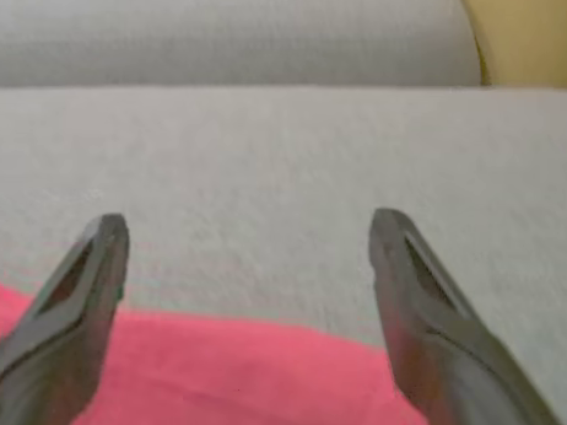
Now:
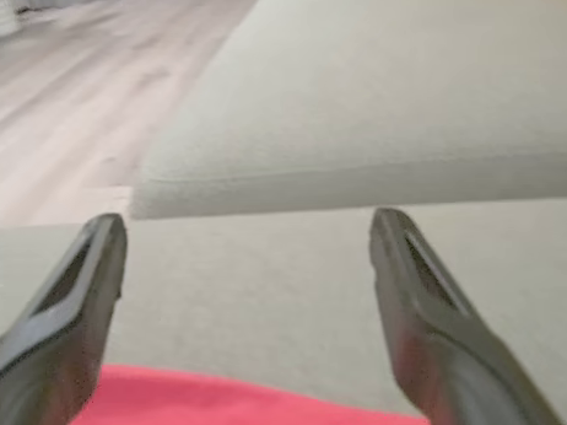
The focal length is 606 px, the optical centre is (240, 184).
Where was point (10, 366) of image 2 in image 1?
on the gripper
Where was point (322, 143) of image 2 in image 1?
[80, 8]
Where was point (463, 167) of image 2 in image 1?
[230, 46]
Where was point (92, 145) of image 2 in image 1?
out of view
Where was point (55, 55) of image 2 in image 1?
out of view
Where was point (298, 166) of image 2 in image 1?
[51, 34]
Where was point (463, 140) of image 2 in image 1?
[233, 16]
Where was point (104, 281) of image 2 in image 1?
on the gripper
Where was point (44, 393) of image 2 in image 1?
on the gripper
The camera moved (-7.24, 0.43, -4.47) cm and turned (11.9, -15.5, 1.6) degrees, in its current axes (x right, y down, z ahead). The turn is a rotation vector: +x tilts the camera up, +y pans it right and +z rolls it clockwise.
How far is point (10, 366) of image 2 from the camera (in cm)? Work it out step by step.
In image 1: it moves with the camera, so can't triangulate
Depth by eye ≈ 7.8 cm
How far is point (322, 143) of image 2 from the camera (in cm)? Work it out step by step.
In image 1: (80, 8)
Lens distortion: small
Without the rotation = (80, 8) rotated by (-11.9, 15.5, -1.6) degrees = (248, 145)
Disparity in x = 248 - 322 = -74 px
Pixels from centre = 248 - 240 = 8 px
Depth = (focal length × move right - pixels from centre × move ahead) / disparity = (606 × (-7.24) - 8 × (-4.47)) / (-74) = (-4387.44 - (-35.76)) / (-74) = -4351.68 / (-74) = 58.8 cm
